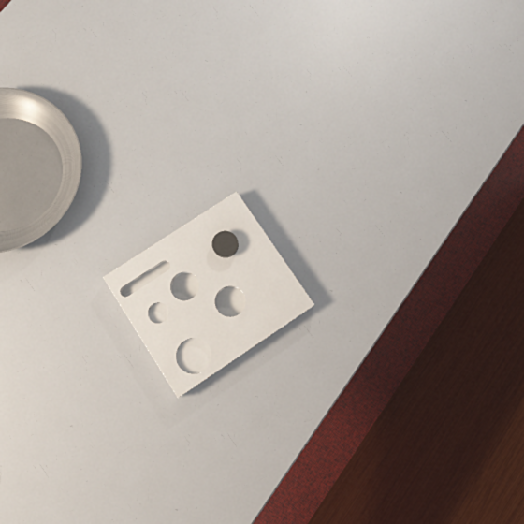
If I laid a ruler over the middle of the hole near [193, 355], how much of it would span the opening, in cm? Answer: 4.1 centimeters
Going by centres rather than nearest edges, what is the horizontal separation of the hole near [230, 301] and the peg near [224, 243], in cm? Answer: 6.7 centimeters
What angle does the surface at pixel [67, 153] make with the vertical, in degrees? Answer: 61°
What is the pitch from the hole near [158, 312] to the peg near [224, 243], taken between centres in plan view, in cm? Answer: 11.2 centimeters
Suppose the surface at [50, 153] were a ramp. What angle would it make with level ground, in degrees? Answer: 0°
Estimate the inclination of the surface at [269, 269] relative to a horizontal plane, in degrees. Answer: 0°
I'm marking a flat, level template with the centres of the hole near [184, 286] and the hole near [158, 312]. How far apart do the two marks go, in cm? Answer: 4.3 centimeters
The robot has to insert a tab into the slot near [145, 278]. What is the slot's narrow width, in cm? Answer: 1.3 centimeters
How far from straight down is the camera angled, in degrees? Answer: 9°
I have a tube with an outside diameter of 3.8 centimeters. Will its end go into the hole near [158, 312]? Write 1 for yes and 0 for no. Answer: 0
